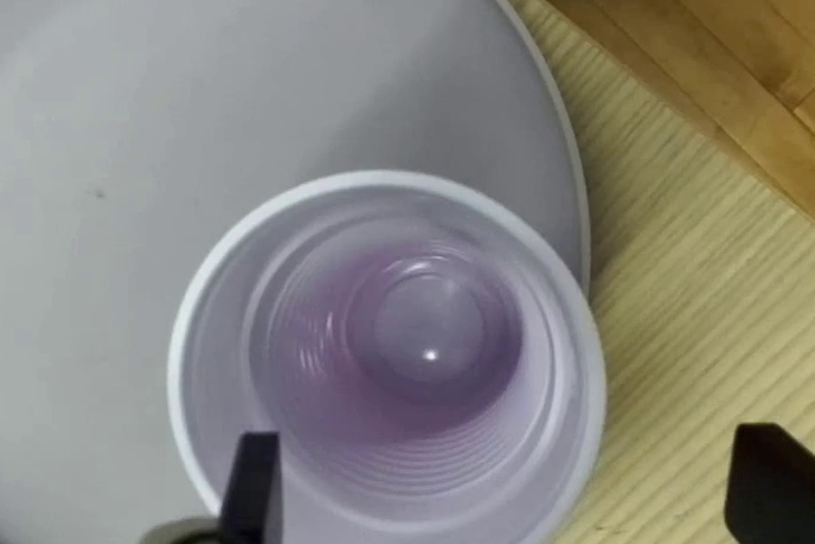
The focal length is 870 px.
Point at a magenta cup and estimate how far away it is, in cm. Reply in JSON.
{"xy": [386, 337], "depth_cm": 28.0}
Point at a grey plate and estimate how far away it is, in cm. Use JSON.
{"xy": [117, 88], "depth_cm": 30.8}
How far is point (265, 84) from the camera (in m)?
0.299
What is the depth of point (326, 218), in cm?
20.1
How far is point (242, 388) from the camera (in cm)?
20.8
